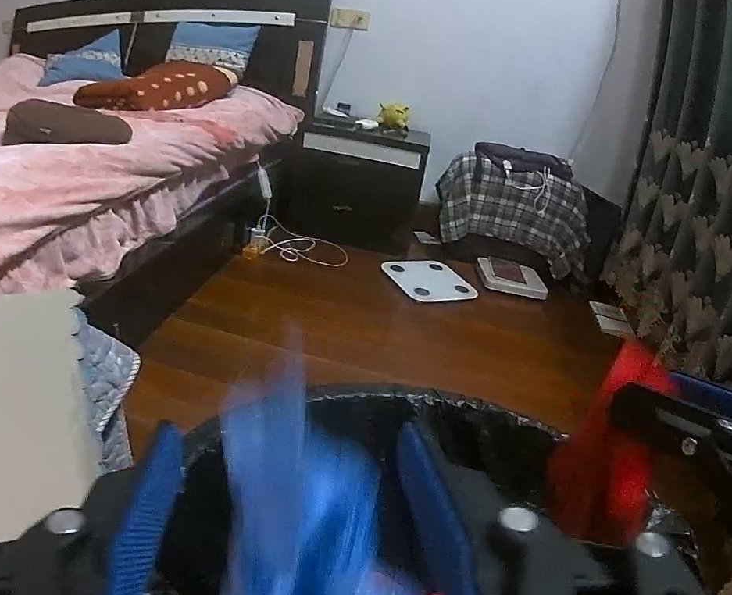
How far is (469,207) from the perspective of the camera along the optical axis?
185.0cm

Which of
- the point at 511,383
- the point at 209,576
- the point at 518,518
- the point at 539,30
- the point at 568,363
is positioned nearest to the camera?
the point at 518,518

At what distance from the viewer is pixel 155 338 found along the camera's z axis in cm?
115.1

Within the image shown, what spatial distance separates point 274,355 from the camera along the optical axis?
120.4cm

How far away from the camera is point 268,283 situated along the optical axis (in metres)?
1.52

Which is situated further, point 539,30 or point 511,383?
point 539,30

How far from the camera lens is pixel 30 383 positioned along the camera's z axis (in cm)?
28.1

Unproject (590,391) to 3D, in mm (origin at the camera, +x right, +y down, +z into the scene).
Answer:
(695, 278, 1329)

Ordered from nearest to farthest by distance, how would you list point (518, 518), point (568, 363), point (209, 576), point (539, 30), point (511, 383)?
point (518, 518) < point (209, 576) < point (511, 383) < point (568, 363) < point (539, 30)

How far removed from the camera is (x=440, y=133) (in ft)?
6.60

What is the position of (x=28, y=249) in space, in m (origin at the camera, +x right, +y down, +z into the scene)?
(-0.567, -0.085, 0.663)

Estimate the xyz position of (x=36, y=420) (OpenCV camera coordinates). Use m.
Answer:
(-0.215, 0.083, 0.254)

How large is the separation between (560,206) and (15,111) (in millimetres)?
1897

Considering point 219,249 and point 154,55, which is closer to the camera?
point 219,249

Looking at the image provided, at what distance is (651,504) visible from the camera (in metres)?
0.26

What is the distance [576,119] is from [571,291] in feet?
2.47

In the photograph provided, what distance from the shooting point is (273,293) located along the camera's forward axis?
1475mm

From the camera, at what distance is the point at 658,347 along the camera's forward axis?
4.634ft

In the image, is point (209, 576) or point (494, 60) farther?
point (494, 60)

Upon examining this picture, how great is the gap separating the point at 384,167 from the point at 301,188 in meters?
0.34

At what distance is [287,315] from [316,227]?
62.2cm

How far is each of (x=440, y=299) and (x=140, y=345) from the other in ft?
3.20

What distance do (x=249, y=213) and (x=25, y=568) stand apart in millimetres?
1655
